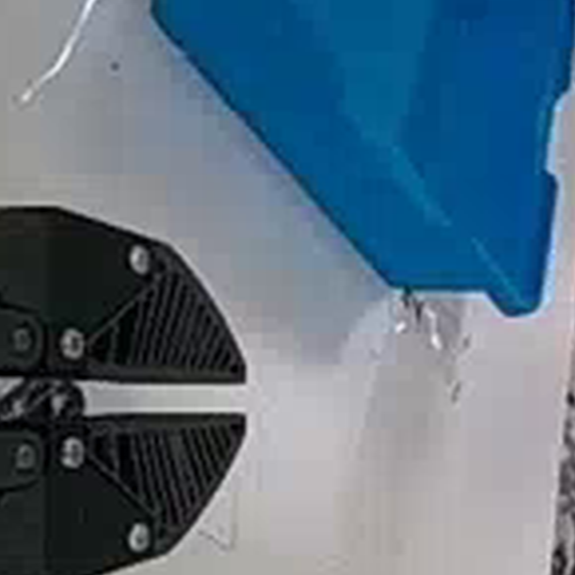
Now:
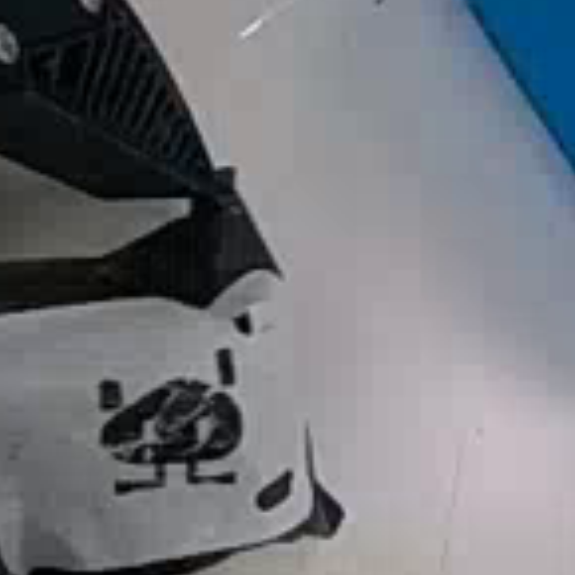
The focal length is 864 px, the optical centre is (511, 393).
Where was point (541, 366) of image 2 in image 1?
[291, 342]
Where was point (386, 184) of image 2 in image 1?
[144, 215]
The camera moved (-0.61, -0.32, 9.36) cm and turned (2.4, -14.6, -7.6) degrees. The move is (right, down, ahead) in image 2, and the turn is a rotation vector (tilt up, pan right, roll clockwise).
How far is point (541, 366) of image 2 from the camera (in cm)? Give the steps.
Match in image 1: (291, 342)
Lens distortion: small
With the camera's turn undone = (291, 342) rotated by (-2.4, 14.6, 7.6) degrees = (521, 366)
Shift in x = 521 − 541 = -20 px
Pixels from centre = 521 − 511 = 10 px
Depth = (focal length × move right − pixels from centre × move ahead) / shift = (864 × (-0.61) − 10 × 9.36) / (-20) = (-527.04 − 93.6) / (-20) = -620.64 / (-20) = 31.0 cm
